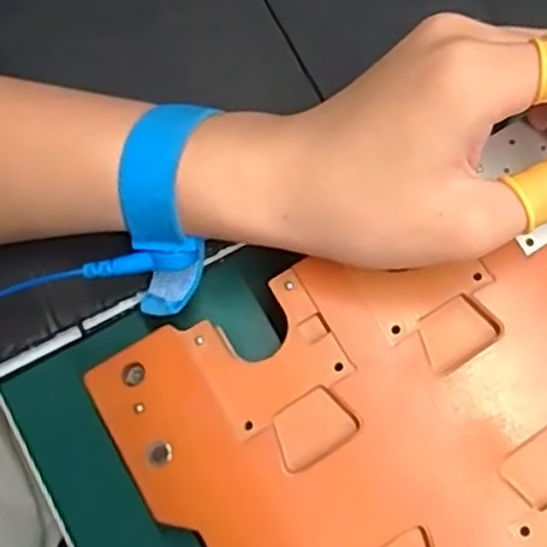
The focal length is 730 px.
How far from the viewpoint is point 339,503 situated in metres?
0.253

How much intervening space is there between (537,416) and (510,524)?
37 mm

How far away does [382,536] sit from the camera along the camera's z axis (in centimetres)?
24.9

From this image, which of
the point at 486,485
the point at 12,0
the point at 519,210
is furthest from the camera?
the point at 12,0

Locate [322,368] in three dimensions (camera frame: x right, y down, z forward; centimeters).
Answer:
(1.9, 3.3, 26.4)

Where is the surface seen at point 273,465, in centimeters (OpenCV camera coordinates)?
(0.2, 6.4, 25.8)

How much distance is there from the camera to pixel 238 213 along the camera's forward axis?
9.44 inches

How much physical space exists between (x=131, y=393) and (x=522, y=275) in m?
0.144

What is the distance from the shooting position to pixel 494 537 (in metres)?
0.243

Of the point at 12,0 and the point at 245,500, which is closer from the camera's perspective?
the point at 245,500

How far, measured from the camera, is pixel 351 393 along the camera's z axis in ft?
0.853

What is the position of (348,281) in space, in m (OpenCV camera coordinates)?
(0.028, 0.003, 0.269)

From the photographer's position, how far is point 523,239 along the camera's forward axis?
0.261 meters

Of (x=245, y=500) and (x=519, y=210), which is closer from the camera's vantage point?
(x=519, y=210)

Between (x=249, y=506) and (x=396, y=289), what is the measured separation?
3.46 inches

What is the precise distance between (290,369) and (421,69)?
0.382 feet

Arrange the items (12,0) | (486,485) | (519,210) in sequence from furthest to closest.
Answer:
(12,0) → (486,485) → (519,210)

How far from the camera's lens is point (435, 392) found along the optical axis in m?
0.256

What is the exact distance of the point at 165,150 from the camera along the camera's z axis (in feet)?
0.798

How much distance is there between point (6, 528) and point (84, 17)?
1.024 feet

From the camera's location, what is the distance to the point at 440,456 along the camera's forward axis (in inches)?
9.87

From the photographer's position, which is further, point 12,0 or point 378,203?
point 12,0
